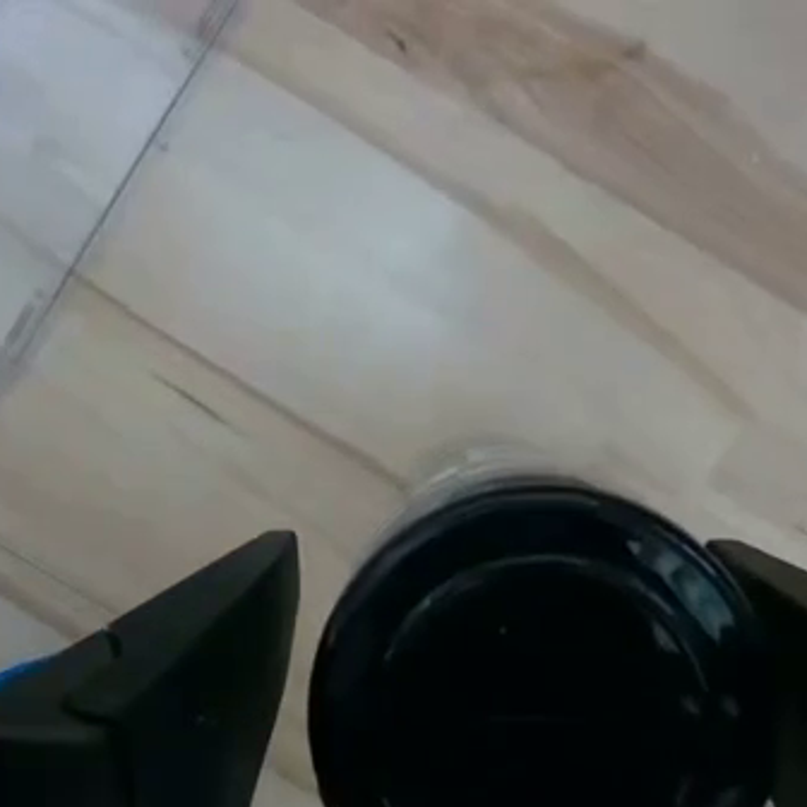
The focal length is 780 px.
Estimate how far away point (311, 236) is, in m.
0.177
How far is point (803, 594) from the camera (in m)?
0.083
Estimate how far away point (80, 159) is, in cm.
17.8
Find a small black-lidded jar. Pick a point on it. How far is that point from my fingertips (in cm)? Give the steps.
Where the fingertips would meet: pixel (504, 569), depth ≈ 10.9 cm
Small black-lidded jar: pixel (539, 700), depth ≈ 7.7 cm
Ahead = object depth − fingertip depth = 7.7 − 10.9 = -3.2 cm
Right of the fingertips ≈ 0.0 cm
Down from the fingertips ≈ 0.7 cm
Distance = √(ahead² + right² + down²) = √((-3.2)² + 0.0² + 0.7²) = 3.3 cm
